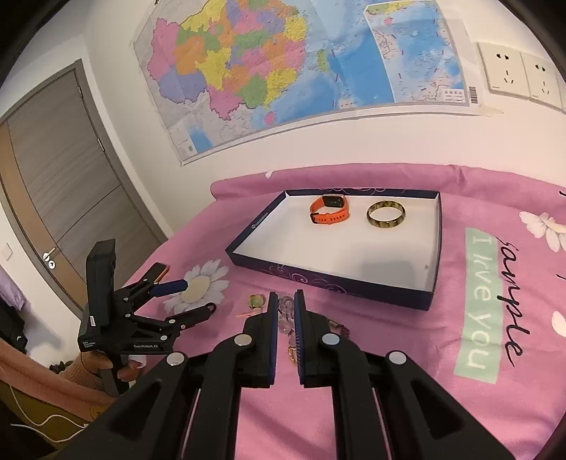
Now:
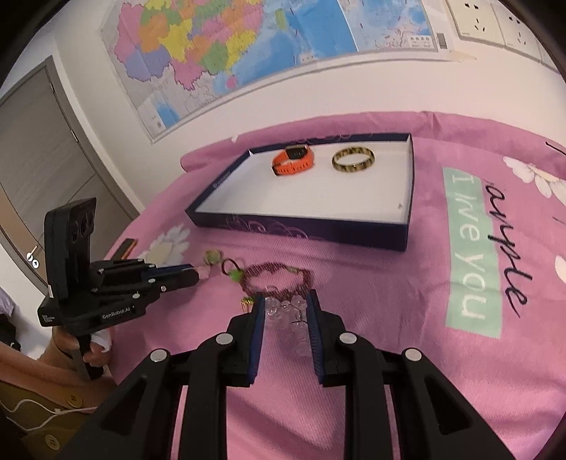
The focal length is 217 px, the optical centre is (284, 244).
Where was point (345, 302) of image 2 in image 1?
hidden
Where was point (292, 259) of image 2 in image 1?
[333, 312]
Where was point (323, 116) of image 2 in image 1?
[358, 164]
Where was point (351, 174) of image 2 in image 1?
[384, 230]
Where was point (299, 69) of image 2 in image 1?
[337, 114]
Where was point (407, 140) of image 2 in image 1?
[436, 198]
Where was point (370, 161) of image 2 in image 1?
[402, 218]
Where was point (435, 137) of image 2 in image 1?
[461, 193]
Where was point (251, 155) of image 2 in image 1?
[287, 196]
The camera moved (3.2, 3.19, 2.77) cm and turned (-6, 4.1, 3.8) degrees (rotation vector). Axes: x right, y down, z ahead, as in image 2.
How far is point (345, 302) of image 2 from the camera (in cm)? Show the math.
Same point in image 1: hidden, so can't triangulate
Estimated depth ≈ 15.4 cm
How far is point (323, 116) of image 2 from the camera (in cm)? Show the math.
Same point in image 1: (358, 164)
Lens distortion: too large to triangulate
Estimated depth ≈ 35.1 cm
